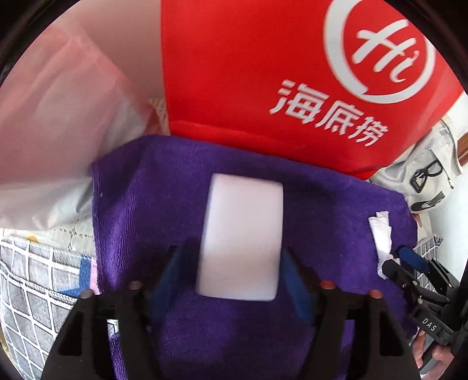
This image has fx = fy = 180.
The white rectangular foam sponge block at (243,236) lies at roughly 11.0 cm from the camera.
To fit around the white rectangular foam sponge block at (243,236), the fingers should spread 5.2 cm.
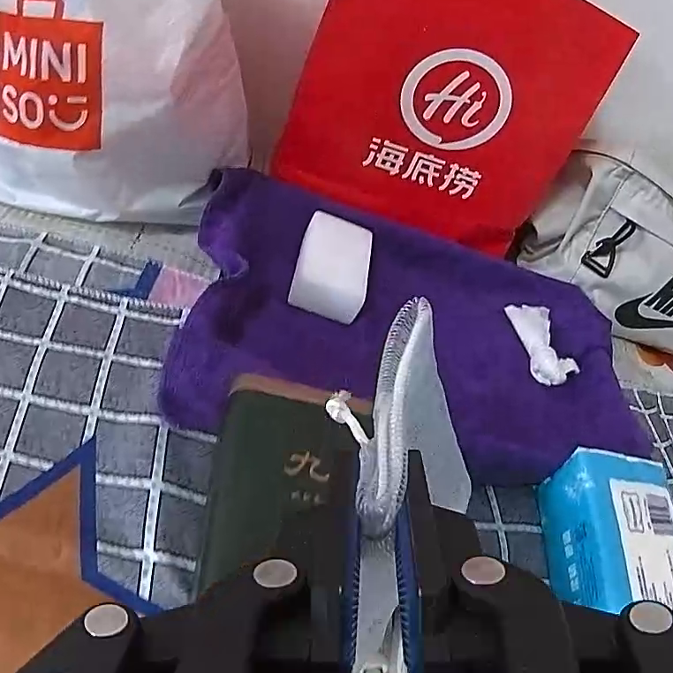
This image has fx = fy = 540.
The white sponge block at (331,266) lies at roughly 38.5 cm from the camera.
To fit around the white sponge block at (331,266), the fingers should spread 5.3 cm.
